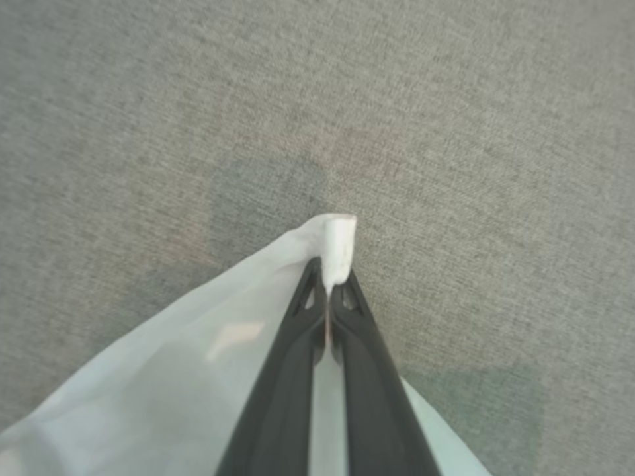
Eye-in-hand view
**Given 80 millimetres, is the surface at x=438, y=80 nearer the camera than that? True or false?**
False

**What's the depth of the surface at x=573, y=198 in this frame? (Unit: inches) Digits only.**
4.5

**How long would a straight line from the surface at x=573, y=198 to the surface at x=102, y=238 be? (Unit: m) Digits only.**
0.157

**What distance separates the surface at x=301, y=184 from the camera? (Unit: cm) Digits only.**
10.3

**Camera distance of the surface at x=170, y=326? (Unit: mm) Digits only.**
98

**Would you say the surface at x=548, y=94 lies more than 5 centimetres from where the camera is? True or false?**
True

